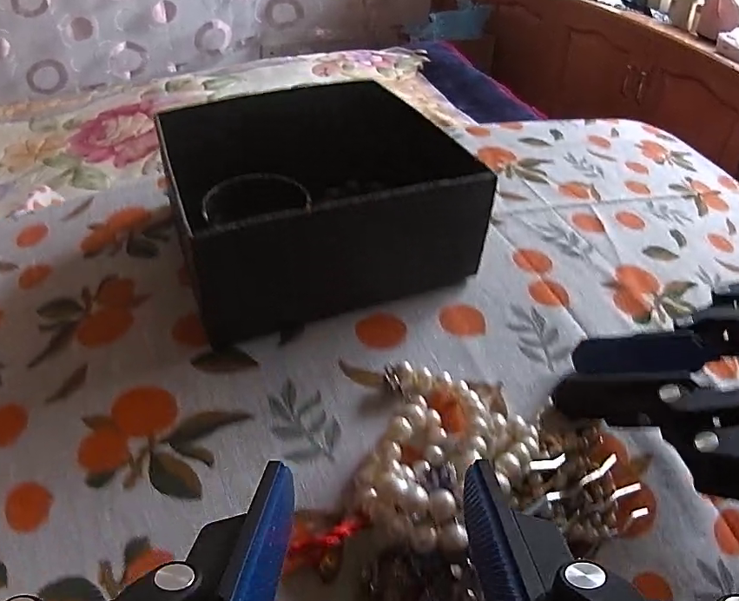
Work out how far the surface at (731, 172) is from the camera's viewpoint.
It's roughly 1.113 m from the lens.
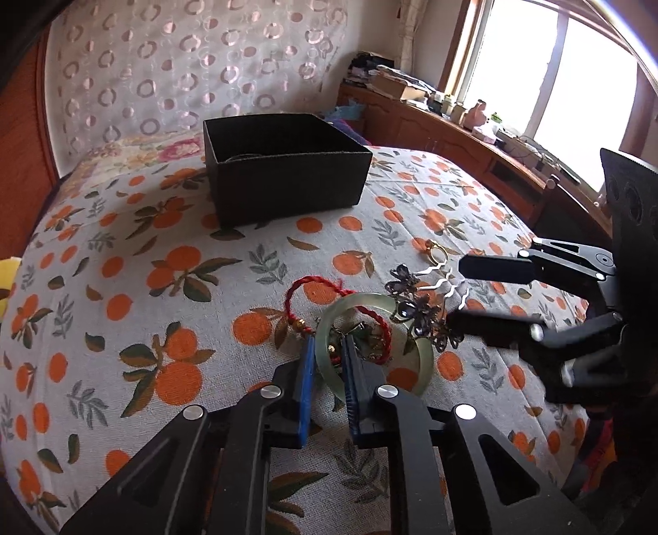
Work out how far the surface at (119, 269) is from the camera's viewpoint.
It's roughly 0.137 m from the lens.
